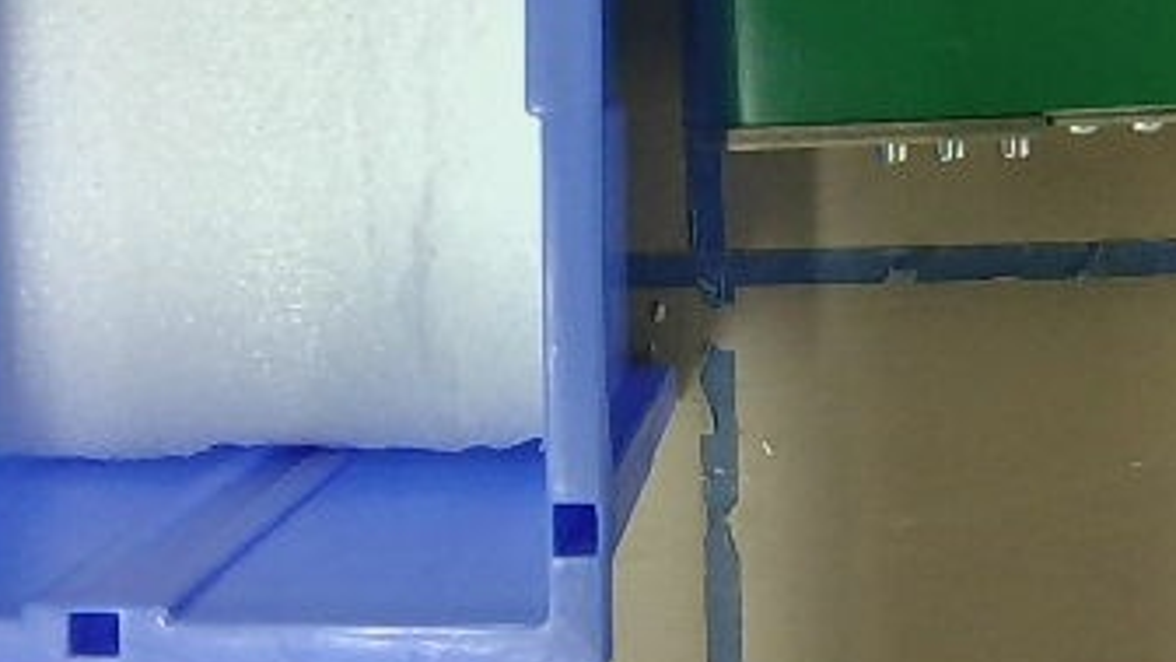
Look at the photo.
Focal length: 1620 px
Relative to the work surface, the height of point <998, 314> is 0.0 cm.
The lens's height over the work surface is 43.7 cm.
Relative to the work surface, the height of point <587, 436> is 12.8 cm.
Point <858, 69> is 6.8 cm above the work surface.
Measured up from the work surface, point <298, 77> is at 2.3 cm.
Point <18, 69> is 2.4 cm above the work surface.
